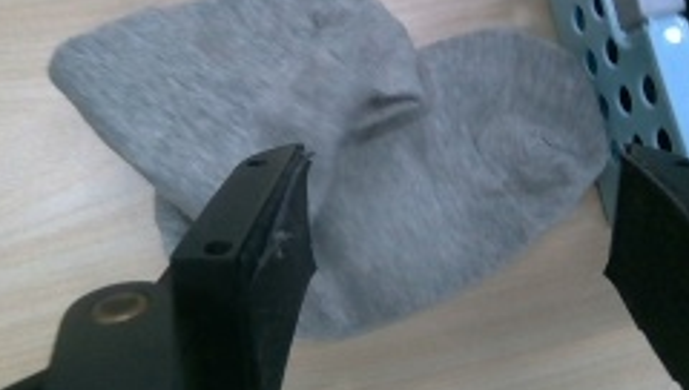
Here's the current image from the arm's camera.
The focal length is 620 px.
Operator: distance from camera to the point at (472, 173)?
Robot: 20.2 centimeters
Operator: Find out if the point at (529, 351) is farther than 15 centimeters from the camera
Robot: Yes
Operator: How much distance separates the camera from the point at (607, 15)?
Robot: 16.8 centimeters
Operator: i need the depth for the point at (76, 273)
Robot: 20.5 centimeters
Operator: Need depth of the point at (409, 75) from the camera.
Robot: 18.8 centimeters
